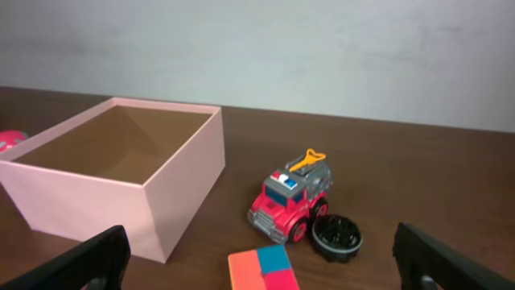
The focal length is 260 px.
Report the longest visible dimension of the red toy truck at 290,201. [cm] Use a full sentence.
At full length, the red toy truck at 290,201 measures close to 10.7cm.
Let me know the depth of the red toy truck at 290,201. [cm] Use a full sentence.
From the viewpoint of this photo, the red toy truck at 290,201 is 27.0cm away.
